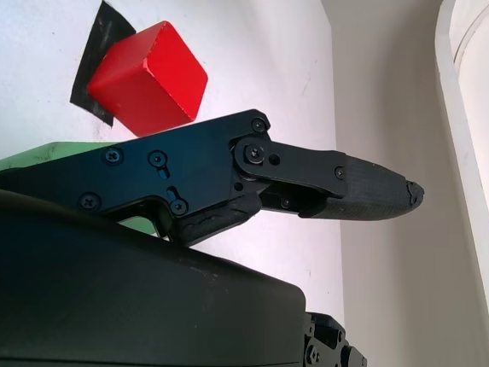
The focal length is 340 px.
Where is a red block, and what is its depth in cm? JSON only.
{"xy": [148, 78], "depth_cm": 18.9}
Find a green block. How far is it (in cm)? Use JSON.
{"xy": [48, 152], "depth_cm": 13.1}
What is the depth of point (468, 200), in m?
0.665
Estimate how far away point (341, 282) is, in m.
0.666
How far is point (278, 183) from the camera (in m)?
0.091
